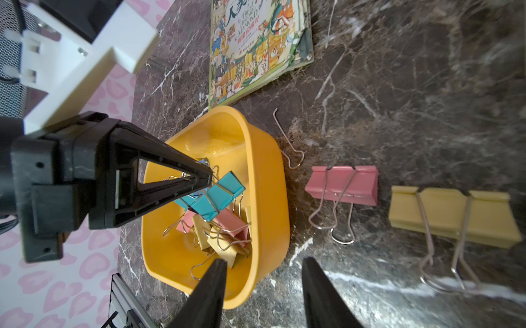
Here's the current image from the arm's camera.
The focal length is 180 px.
**Is the single clip at a distance of at most 8 inches from the gripper's fingertips, in a straight line?
1. Yes
2. No**
1

**Which vertical image direction gets the gripper out of the way of the book?
1. down
2. up**
1

